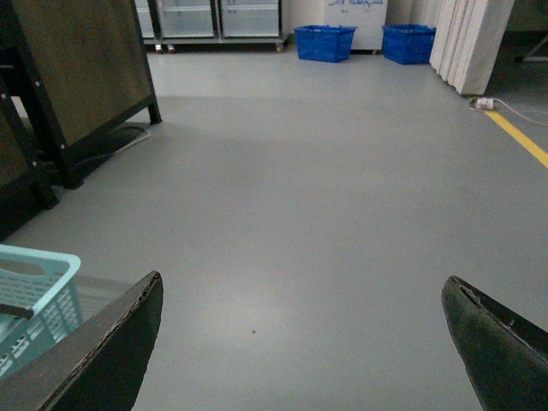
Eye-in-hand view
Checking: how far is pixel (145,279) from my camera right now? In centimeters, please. Approximately 9.1 cm
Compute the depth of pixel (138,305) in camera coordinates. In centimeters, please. Approximately 8.2 cm
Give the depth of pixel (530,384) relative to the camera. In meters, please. Approximately 0.070 m
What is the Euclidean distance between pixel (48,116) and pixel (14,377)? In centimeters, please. Approximately 126.4 cm
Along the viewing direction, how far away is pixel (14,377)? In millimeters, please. Approximately 62 mm
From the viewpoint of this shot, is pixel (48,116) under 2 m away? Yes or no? Yes
